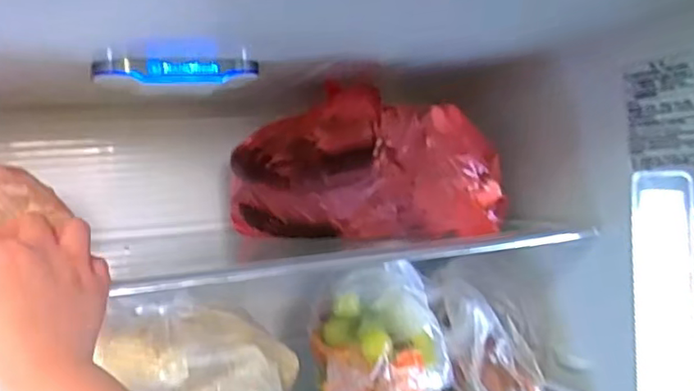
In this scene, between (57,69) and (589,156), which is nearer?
(589,156)

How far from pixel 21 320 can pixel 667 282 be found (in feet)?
1.53

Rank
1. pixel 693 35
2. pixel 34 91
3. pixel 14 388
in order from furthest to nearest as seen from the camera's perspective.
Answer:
pixel 34 91
pixel 693 35
pixel 14 388

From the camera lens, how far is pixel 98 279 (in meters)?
0.39

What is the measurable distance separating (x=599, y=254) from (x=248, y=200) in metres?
0.34

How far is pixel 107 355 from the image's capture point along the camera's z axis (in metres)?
0.52

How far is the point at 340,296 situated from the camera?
23.49 inches

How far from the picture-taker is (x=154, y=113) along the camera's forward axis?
2.415 feet

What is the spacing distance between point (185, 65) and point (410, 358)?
31.4 cm

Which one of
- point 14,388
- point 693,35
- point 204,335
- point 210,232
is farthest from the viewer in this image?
point 210,232

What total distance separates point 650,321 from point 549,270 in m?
0.11

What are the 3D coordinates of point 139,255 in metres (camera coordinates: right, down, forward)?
(-0.268, 0.077, 0.786)

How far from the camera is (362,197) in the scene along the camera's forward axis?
55.7 centimetres

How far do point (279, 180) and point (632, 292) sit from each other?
327 mm

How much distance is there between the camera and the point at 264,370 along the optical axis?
54.1 cm

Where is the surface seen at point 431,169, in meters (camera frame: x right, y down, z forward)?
(0.069, -0.021, 0.517)

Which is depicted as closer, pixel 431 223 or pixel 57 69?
pixel 431 223

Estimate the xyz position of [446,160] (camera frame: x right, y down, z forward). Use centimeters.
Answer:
(8.1, -2.8, 51.6)

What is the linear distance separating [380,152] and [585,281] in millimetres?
226

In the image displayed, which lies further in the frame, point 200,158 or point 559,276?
point 200,158

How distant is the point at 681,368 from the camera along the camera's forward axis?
19.90 inches

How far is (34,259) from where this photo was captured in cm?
33.8

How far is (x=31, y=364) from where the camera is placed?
1.009ft
